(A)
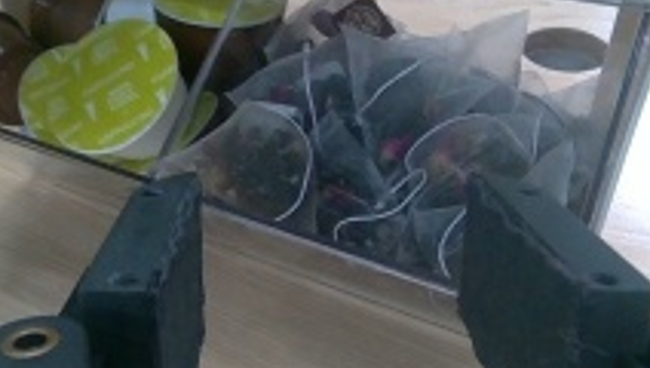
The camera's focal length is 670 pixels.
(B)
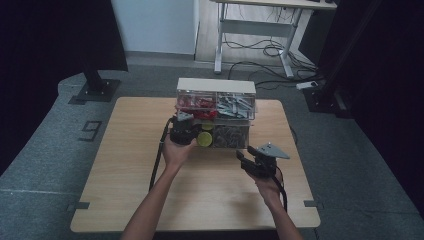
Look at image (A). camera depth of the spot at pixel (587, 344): 7.5 cm
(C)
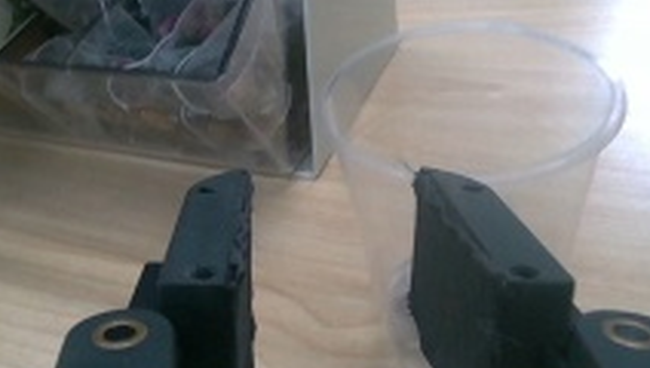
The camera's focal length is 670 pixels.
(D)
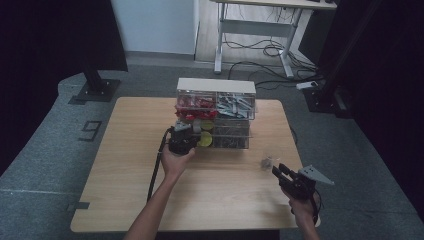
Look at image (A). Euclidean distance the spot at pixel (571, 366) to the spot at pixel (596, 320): 0.6 cm
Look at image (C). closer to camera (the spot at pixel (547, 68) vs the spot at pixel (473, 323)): The spot at pixel (473, 323)
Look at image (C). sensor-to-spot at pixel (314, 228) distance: 26.9 cm
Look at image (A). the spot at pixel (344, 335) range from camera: 25.7 cm
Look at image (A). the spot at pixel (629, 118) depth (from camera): 18.9 cm
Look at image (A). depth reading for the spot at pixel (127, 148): 22.0 cm
